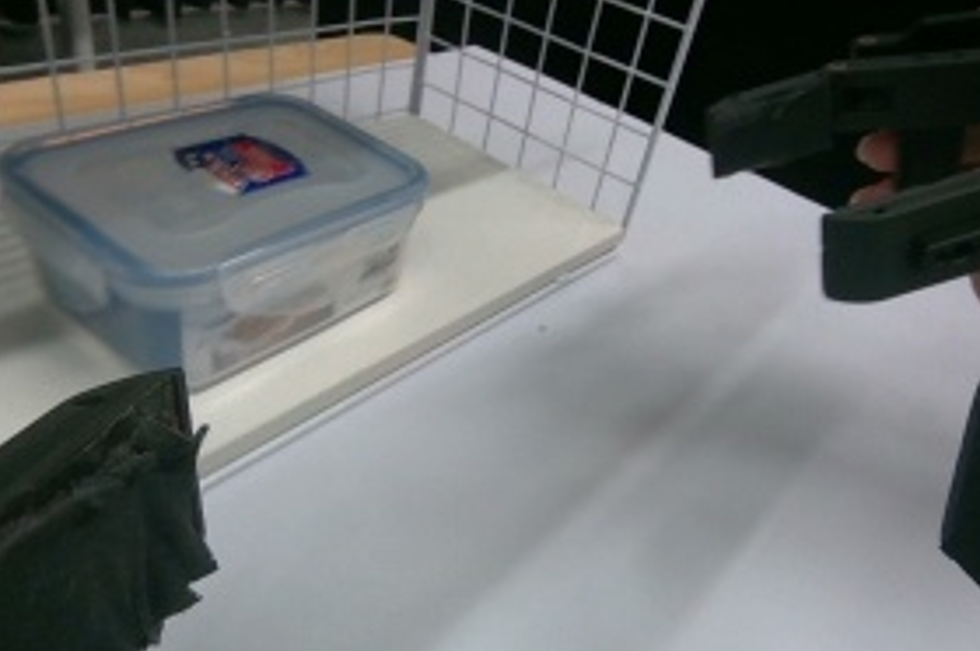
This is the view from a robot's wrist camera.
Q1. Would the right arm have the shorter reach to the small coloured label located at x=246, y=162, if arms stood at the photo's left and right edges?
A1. No.

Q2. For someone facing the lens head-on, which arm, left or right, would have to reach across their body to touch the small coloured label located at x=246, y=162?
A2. Left.

